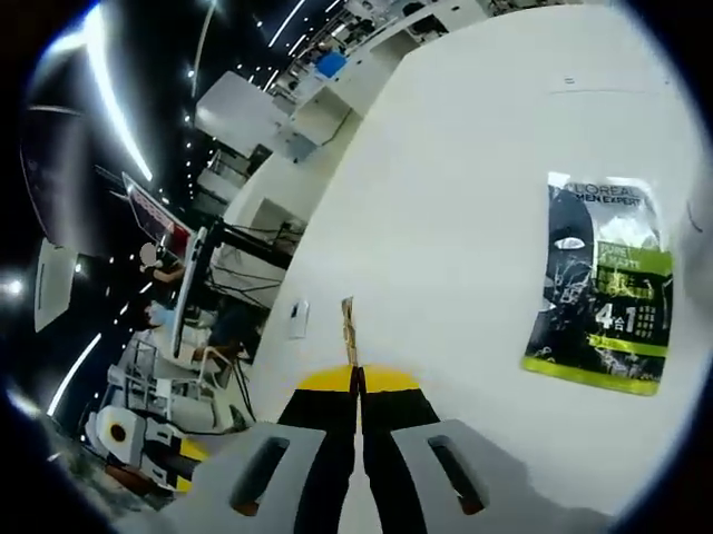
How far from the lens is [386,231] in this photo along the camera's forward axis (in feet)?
0.939

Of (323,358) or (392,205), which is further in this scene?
(392,205)

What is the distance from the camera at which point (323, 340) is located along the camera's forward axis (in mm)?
284

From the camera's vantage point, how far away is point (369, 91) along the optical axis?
217.5cm

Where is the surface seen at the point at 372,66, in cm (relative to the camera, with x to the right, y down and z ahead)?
(14.7, -203.8, 180.4)

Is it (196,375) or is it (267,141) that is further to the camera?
(267,141)

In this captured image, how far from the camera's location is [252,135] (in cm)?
362.1

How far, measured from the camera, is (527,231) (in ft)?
0.509

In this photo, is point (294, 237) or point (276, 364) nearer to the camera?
point (276, 364)

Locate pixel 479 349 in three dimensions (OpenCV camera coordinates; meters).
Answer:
(0.090, 0.065, 0.151)

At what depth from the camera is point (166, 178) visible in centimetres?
371.8

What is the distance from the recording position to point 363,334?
0.796 ft

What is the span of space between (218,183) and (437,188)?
5711 millimetres

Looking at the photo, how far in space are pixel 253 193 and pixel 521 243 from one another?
5.996ft

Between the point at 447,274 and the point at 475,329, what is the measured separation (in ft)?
0.193

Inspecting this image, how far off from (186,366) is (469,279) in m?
1.582

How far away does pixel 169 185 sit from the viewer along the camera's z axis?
3917mm

